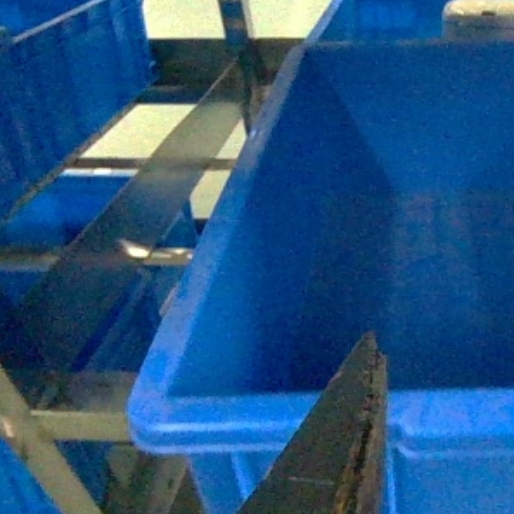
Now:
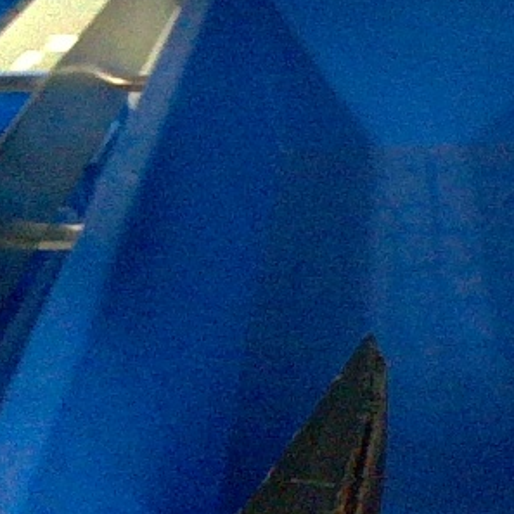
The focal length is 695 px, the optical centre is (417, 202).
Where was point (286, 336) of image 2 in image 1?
[334, 301]
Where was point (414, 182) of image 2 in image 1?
[426, 214]
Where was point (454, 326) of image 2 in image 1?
[452, 297]
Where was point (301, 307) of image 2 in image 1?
[345, 286]
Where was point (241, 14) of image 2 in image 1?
[312, 89]
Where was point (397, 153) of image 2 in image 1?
[413, 197]
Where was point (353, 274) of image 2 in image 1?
[381, 267]
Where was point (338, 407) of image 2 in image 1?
on the gripper
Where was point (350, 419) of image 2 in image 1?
on the gripper
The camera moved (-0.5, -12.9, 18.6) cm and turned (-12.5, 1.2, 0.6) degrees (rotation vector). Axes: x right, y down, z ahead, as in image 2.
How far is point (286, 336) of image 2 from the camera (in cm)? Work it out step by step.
Same point in image 1: (334, 301)
Lens distortion: small
Without the rotation = (334, 301) rotated by (12.5, -1.2, -0.6) degrees = (320, 150)
Shift in y = 150 - 336 = -186 px
Pixels from centre = 150 - 202 = -52 px
Depth = (focal length * move down - pixels from centre * move ahead) / shift = (695 * (-12.9) - (-52) * 18.6) / (-186) = (-8965.5 - (-967.2)) / (-186) = -7998.3 / (-186) = 43.0 cm
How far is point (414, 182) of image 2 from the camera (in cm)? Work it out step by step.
Same point in image 1: (426, 214)
Lens distortion: small
Without the rotation = (426, 214) rotated by (12.5, -1.2, -0.6) degrees = (411, 60)
Shift in y = 60 - 182 = -122 px
Pixels from centre = 60 - 202 = -142 px
Depth = (focal length * move down - pixels from centre * move ahead) / shift = (695 * (-12.9) - (-142) * 18.6) / (-122) = (-8965.5 - (-2641.2)) / (-122) = -6324.3 / (-122) = 51.8 cm
